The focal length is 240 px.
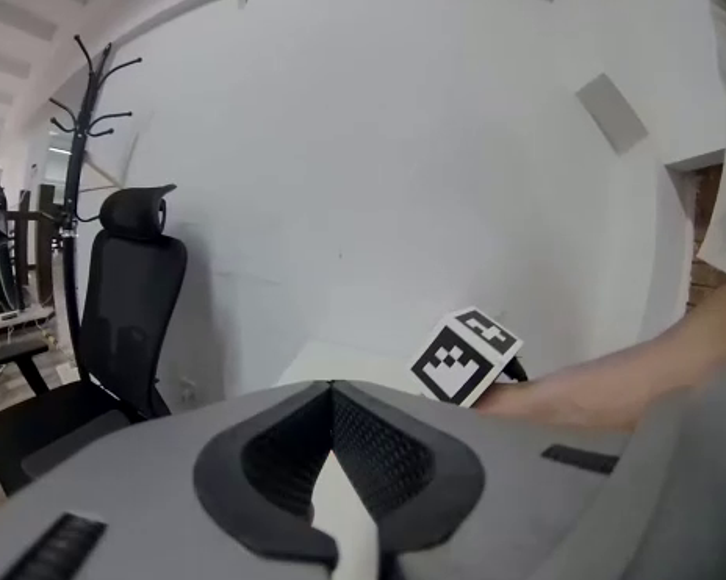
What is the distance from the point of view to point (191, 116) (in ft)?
2.08

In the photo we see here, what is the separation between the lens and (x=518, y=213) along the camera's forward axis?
599 millimetres

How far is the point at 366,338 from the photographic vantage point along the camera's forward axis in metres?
0.70

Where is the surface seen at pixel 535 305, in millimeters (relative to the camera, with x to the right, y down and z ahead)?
(511, 57, 636)

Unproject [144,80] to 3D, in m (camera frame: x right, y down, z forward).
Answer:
(-1.109, -1.068, 0.613)

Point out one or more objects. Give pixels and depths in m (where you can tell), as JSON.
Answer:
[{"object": "coat stand", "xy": [77, 161]}, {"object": "black office chair", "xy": [124, 313], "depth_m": 0.486}]

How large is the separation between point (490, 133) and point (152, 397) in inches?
47.76

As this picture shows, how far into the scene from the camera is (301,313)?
712mm

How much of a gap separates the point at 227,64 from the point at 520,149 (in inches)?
43.40

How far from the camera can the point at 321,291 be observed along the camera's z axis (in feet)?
2.28

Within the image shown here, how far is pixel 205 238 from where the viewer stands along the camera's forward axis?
2.325ft

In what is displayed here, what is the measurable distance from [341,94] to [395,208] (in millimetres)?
408

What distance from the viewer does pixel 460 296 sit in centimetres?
65.4

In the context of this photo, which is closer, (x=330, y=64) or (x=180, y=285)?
(x=180, y=285)

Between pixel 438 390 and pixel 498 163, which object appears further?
pixel 498 163

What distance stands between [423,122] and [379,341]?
65.5 centimetres

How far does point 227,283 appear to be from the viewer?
2.383 ft

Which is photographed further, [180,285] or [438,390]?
[180,285]
